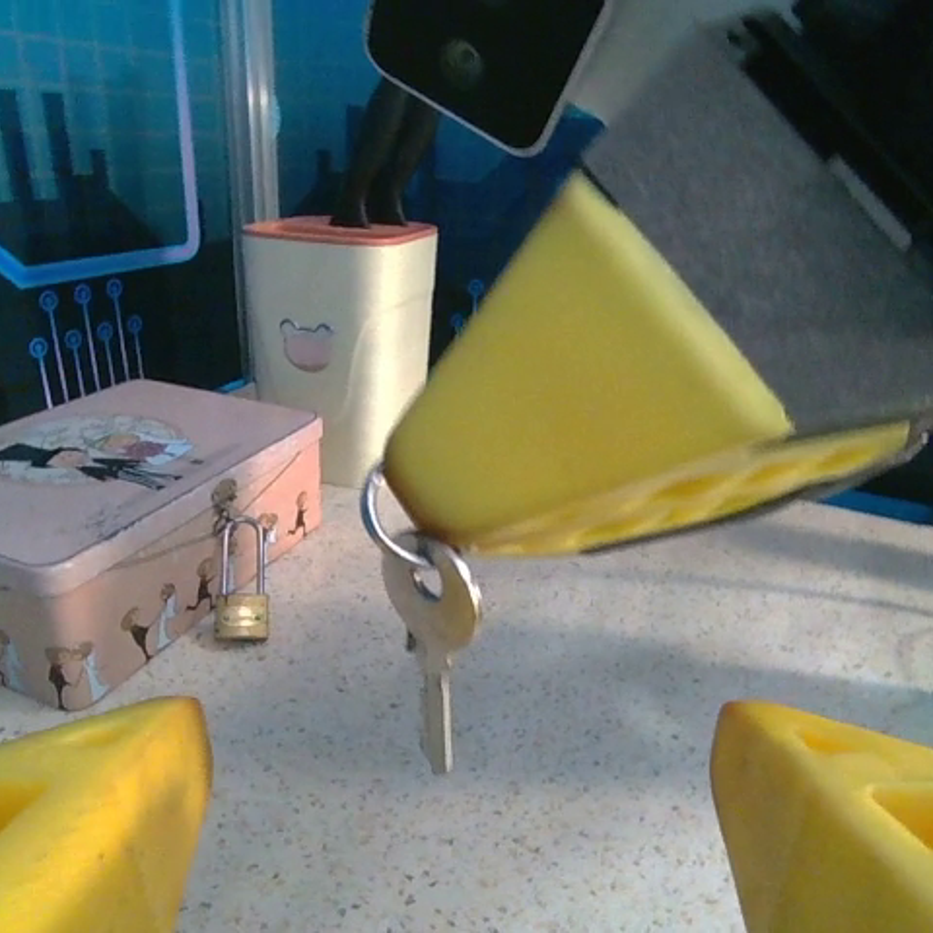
Suppose a detector swapped the horizontal pixel positions of the key at x=444, y=617 and the padlock, with x growing rightward. Would the x-value it gives the padlock be too large or too small?
Options: too small | too large
too large
If depth keying removed only the more distant of the key at x=444, y=617 and the padlock, would the padlock stay in the picture?
Options: no | yes
no
Suppose scene points in front of the lens get negative z values. Which object's z is the minimum of the two, the key at x=444, y=617 or the padlock?
Options: the padlock | the key
the padlock
If the robot exchanged the positions of the key at x=444, y=617 and the padlock, would the key at x=444, y=617 appear on the left or right of the padlock?
Options: left | right
left
